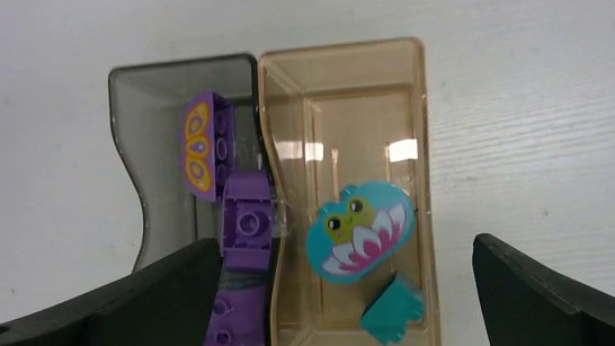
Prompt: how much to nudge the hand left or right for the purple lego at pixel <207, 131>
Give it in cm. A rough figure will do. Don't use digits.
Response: Left by eight centimetres

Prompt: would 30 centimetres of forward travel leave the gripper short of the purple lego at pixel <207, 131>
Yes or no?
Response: No

